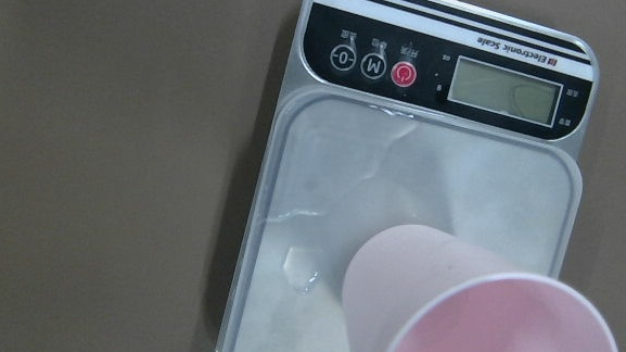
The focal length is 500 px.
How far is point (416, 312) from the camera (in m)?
0.147
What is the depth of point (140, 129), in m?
0.242
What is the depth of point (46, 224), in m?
0.241
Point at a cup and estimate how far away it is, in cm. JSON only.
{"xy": [411, 290], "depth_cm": 16.0}
